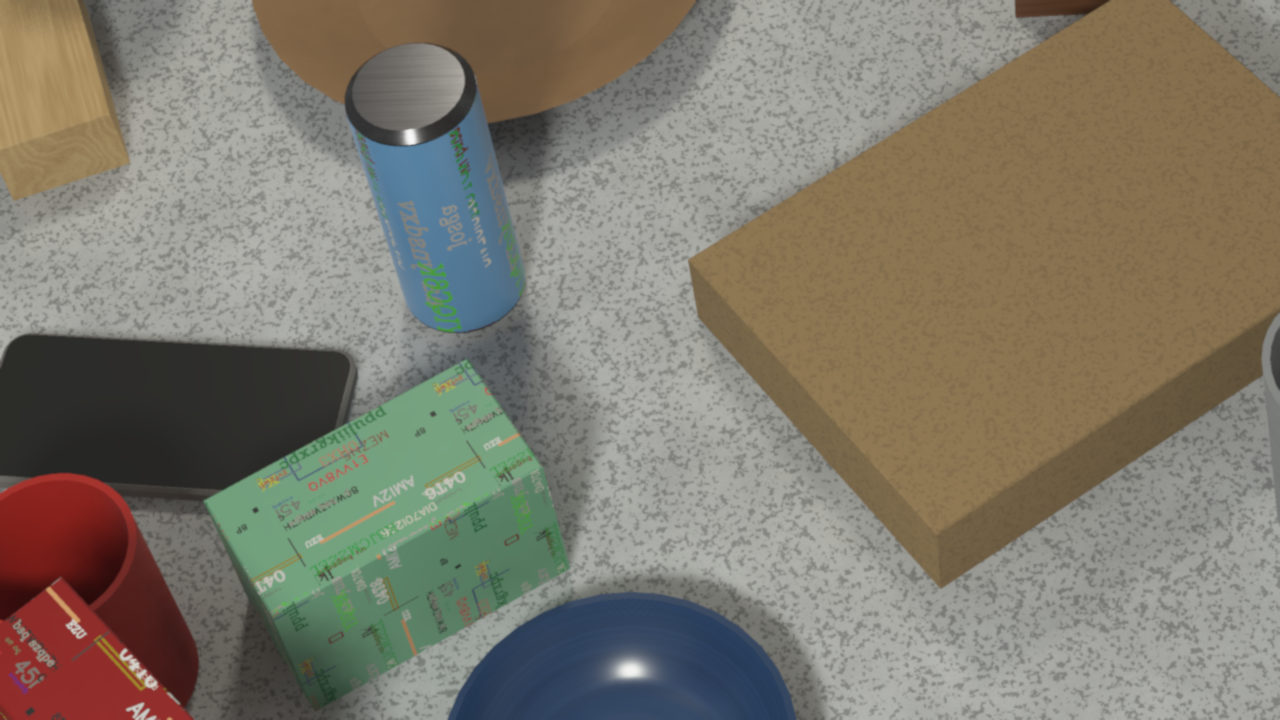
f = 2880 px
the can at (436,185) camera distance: 45 inches.
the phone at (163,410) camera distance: 48 inches.
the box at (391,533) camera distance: 43 inches.
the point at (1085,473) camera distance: 45 inches.
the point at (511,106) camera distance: 50 inches.
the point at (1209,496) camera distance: 45 inches.
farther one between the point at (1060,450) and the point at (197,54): The point at (197,54).
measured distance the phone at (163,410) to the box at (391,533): 7 inches.
